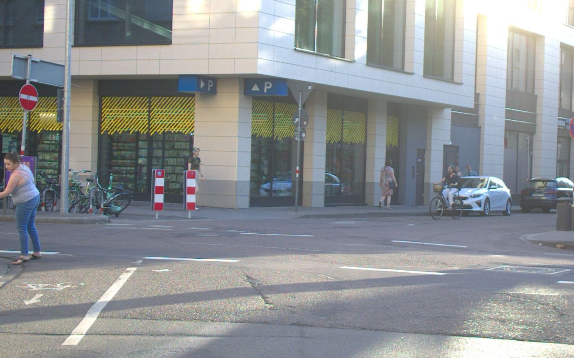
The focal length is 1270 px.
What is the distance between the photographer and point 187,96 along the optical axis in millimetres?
38300

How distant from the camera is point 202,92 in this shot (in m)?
36.3

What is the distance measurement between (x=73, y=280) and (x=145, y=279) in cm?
89

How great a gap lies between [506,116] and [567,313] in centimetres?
4357

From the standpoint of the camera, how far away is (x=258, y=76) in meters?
36.5

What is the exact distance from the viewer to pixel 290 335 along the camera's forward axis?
11076mm

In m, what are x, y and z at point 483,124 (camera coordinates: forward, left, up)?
(54.02, -8.38, 2.33)

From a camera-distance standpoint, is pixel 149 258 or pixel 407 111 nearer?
pixel 149 258

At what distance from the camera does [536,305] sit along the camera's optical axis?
1374 cm

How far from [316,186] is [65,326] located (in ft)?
97.7

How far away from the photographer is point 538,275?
57.2 ft

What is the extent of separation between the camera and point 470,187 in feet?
131

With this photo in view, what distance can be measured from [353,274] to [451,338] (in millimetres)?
5250

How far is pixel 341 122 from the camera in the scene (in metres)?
43.0

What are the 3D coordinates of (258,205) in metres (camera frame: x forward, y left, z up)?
(37.51, 0.84, -0.79)

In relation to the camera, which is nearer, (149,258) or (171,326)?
(171,326)

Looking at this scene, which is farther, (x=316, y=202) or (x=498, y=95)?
(x=498, y=95)

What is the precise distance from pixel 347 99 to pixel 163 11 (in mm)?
22791

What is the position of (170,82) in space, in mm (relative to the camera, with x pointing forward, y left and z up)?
(38559, 3539, 2920)

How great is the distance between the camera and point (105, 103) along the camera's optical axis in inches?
1556

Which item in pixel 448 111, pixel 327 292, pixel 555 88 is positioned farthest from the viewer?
pixel 555 88

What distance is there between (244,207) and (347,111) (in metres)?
7.93

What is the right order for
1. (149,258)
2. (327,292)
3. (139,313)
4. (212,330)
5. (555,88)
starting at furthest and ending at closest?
(555,88), (149,258), (327,292), (139,313), (212,330)
